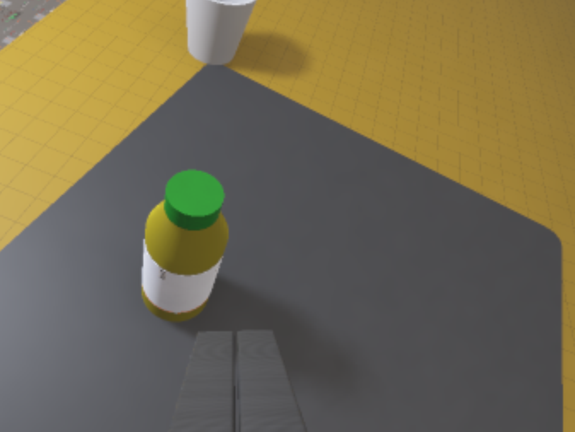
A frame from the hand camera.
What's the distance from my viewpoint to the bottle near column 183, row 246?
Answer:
~9.0 in
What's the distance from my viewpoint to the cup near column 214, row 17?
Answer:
~16.4 in
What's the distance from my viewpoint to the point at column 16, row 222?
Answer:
~11.8 in
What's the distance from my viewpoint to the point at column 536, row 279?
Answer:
~16.4 in
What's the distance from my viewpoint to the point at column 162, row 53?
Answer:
~18.0 in
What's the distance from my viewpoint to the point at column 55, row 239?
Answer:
~11.9 in
